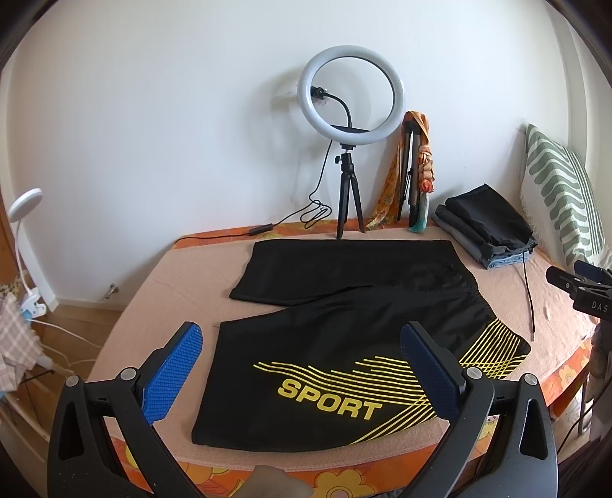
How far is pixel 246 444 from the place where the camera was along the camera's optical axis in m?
0.187

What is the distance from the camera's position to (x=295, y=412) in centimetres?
22.3

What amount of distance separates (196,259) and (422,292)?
504 millimetres

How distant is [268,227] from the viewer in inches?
25.01

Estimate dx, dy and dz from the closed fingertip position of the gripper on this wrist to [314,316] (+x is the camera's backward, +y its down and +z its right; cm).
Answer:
(-21.8, 6.1, 2.0)

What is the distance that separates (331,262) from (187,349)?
401mm

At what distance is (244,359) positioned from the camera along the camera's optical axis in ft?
0.957

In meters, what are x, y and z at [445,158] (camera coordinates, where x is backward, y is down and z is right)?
(-0.590, -0.296, 0.449)

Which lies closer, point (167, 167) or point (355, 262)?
point (355, 262)

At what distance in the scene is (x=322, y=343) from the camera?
0.307 m

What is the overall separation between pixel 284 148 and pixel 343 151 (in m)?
0.158

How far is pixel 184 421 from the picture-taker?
208 millimetres

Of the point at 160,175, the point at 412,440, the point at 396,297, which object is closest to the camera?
the point at 412,440

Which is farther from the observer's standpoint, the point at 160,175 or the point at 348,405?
the point at 160,175

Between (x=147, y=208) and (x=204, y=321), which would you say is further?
(x=147, y=208)

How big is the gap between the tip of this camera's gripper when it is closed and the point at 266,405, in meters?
0.179

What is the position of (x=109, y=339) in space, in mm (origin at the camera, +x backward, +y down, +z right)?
(-312, 162, -364)

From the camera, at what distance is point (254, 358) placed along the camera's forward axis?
29.3 cm

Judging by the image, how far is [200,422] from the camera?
0.206 meters

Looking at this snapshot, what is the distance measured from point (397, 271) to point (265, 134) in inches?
18.29

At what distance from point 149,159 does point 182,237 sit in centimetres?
27.0

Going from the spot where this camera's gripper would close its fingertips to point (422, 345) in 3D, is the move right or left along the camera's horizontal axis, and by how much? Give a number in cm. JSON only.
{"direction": "right", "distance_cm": 5.0}

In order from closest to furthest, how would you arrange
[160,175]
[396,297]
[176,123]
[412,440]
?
[412,440] → [396,297] → [176,123] → [160,175]

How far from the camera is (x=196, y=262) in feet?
1.742

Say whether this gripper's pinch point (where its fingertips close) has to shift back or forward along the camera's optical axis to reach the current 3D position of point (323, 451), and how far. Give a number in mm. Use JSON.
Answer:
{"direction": "forward", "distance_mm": 53}

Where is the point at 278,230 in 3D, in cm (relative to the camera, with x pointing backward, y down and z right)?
(-64.2, -6.3, -6.3)

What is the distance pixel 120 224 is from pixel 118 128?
1.131ft
